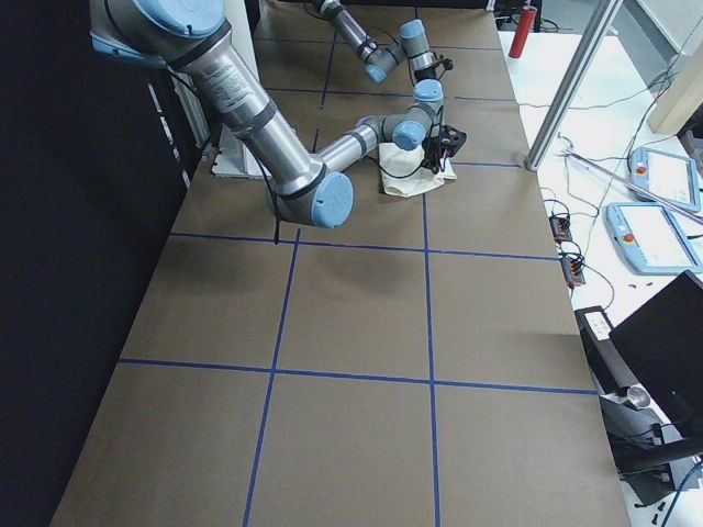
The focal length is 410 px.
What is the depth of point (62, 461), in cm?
92.1
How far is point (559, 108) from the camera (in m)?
1.232
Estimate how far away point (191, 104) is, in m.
1.298
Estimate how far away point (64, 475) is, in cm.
92.1
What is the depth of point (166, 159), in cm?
130.3
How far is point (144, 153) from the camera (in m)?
1.165
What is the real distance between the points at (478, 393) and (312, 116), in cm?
117.8
